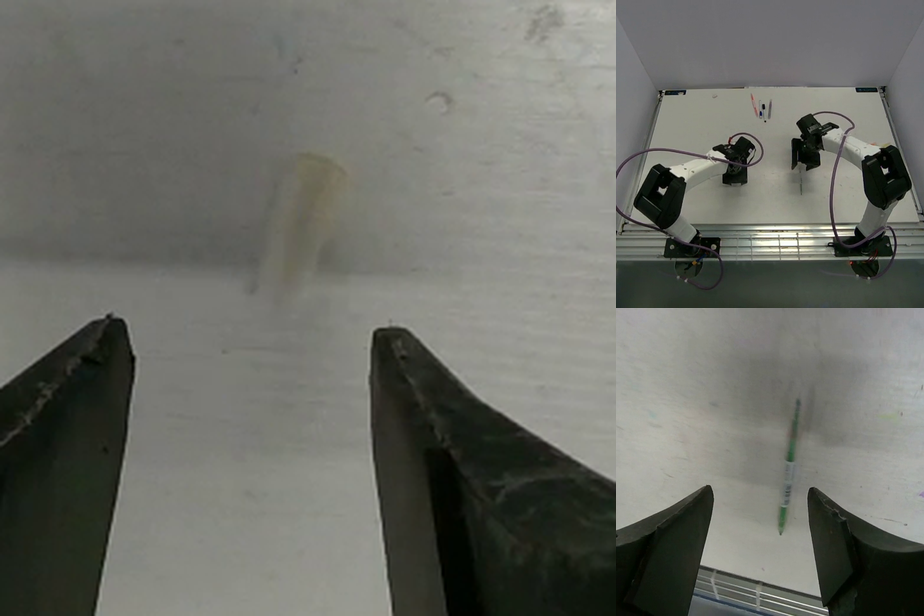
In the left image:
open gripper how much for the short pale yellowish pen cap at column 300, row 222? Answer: 1.2 centimeters
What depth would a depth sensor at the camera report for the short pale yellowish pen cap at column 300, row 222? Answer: 16.6 centimeters
